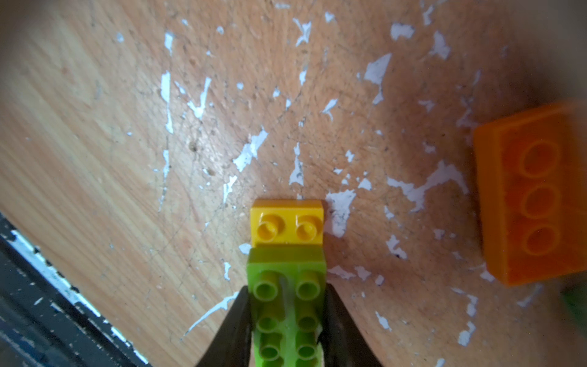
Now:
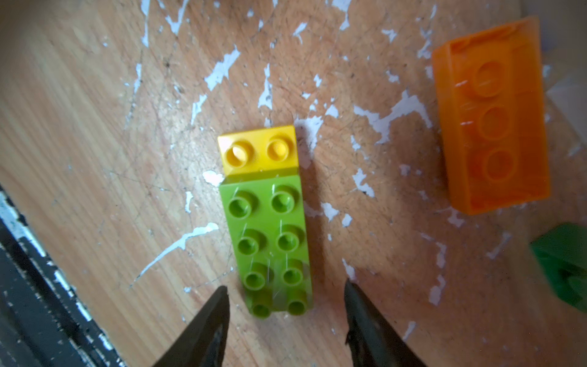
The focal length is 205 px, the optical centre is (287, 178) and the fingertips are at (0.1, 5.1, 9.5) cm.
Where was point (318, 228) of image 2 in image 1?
[352, 287]
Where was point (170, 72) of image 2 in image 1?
[198, 156]
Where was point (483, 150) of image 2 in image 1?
[525, 226]
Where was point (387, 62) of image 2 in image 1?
[424, 134]
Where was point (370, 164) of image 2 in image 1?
[404, 230]
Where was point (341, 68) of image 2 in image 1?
[374, 142]
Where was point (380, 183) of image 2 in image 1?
[414, 247]
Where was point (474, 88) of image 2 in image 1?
[520, 170]
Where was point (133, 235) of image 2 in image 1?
[178, 300]
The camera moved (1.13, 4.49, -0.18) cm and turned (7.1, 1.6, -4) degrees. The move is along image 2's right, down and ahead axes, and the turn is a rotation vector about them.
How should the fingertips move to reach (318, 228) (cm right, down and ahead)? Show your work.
Same point in image 1: (352, 287)
Lens distortion: small
Without the rotation = (352, 287) rotated by (-7.1, -1.6, 4) degrees = (341, 325)
Disparity in y = 325 - 228 = 97 px
Pixels from centre = 325 - 178 = 147 px
Depth = (focal length * move down - pixels from centre * move ahead) / disparity = (205 * 4.49 - 147 * (-0.18)) / 97 = (920.45 - (-26.46)) / 97 = 946.91 / 97 = 9.8 cm
Right of the camera ≈ 1.5 cm
Down from the camera ≈ 2.2 cm
Offset = (right, down, depth) - fingertips = (1.5, 2.2, 9.8) - (0.1, 5.1, 9.5) = (1.4, -2.9, 0.3) cm
Between the fingers? no
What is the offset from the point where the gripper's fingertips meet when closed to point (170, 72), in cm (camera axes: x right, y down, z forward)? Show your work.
Same point in image 1: (198, 156)
Lens distortion: small
Without the rotation = (198, 156) rotated by (-7.1, -1.6, 4) degrees = (193, 175)
Disparity in y = 175 - 72 = 103 px
Pixels from centre = 175 - 178 = -3 px
Depth = (focal length * move down - pixels from centre * move ahead) / disparity = (205 * 4.49 - (-3) * (-0.18)) / 103 = (920.45 - 0.54) / 103 = 919.91 / 103 = 8.9 cm
Right of the camera ≈ -5.1 cm
Down from the camera ≈ -4.3 cm
Offset = (right, down, depth) - fingertips = (-5.1, -4.3, 8.9) - (0.1, 5.1, 9.5) = (-5.2, -9.4, -0.6) cm
Between the fingers? no
